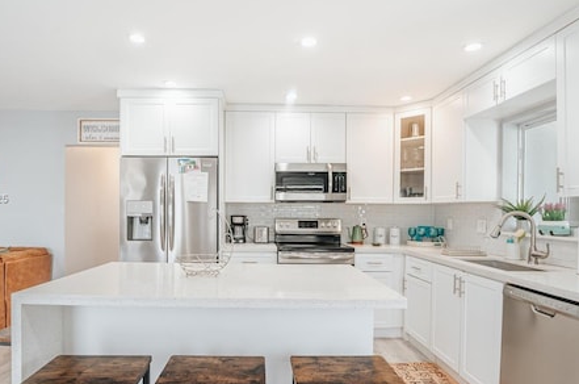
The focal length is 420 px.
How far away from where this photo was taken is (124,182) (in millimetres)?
3847

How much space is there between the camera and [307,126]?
14.9 feet

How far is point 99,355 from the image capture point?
6.11 ft

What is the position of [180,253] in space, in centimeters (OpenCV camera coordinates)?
(-104, 58, 386)

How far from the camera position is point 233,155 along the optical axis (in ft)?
14.5

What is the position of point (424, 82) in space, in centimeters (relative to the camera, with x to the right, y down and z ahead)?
(118, -96, 378)

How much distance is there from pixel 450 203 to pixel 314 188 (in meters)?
1.33

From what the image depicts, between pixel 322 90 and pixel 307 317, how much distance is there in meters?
2.53

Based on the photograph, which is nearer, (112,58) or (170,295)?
(170,295)

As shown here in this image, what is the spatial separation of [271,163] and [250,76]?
1155mm

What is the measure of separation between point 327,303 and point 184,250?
2.47m

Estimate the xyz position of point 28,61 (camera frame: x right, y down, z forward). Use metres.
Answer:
(-2.00, -1.00, 3.06)

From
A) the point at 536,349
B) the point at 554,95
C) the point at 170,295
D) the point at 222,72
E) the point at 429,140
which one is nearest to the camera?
the point at 170,295

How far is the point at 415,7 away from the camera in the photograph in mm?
2356

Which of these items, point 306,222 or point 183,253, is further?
point 306,222

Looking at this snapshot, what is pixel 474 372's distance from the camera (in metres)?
2.82

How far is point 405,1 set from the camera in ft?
7.52

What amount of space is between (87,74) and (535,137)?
3.70m

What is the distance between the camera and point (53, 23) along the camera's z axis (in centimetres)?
242

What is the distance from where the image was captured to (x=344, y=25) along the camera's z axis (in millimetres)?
2560

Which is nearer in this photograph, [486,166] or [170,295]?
[170,295]

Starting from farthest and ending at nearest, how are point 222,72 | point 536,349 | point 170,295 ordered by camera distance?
point 222,72
point 536,349
point 170,295

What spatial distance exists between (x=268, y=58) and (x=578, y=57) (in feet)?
6.16
